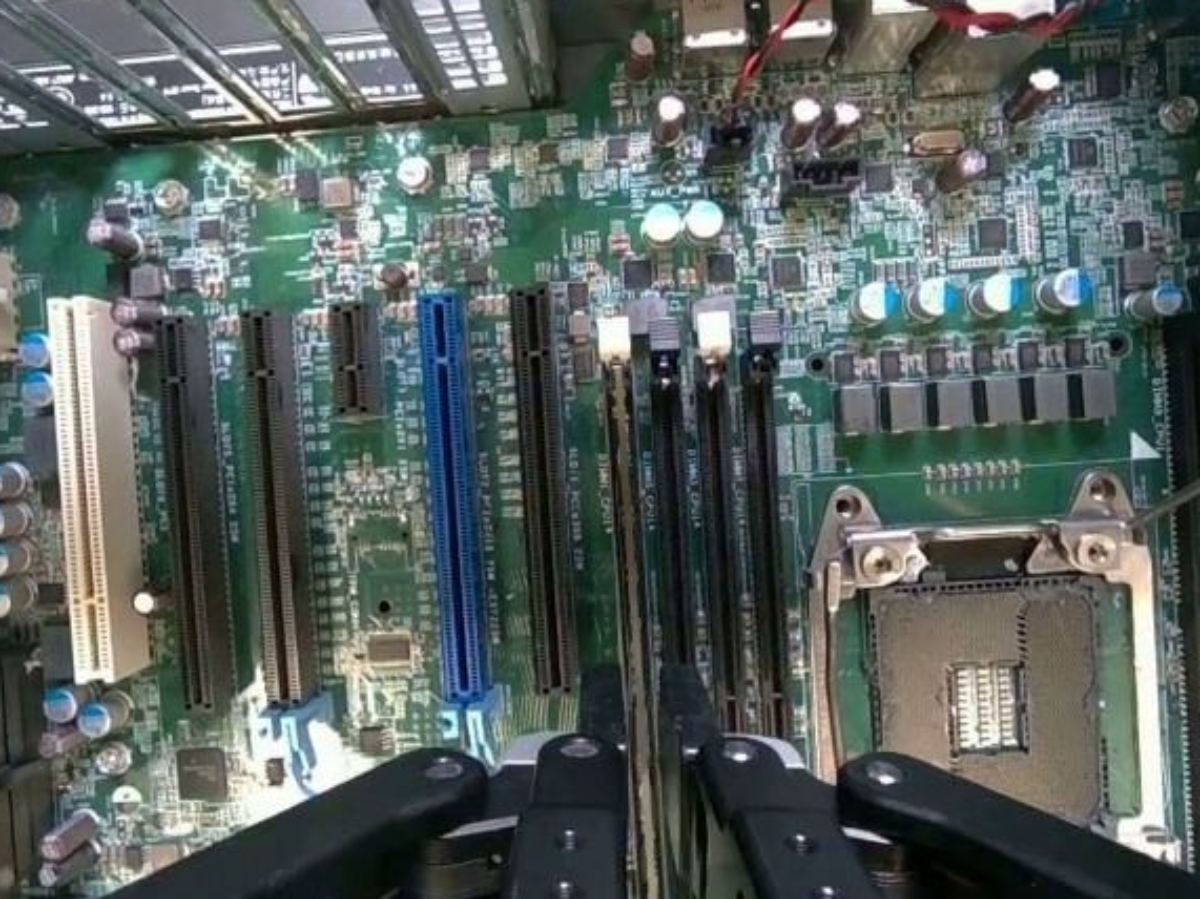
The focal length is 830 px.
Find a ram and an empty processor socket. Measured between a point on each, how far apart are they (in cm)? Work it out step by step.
Ram: at (631, 555), depth ≈ 18.8 cm
Empty processor socket: at (988, 683), depth ≈ 18.5 cm
Difference across the image ≈ 8.6 cm
Depth difference = 18.8 - 18.5 = 0.3 cm
Straight-line distance = sqrt(difference across the image^2 + depth difference^2) = sqrt(8.6^2 + 0.3^2) = 8.6 cm
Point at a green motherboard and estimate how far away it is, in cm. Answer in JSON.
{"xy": [368, 574], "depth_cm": 19.5}
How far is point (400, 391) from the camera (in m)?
0.194
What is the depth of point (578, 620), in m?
0.192
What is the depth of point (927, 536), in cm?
18.4
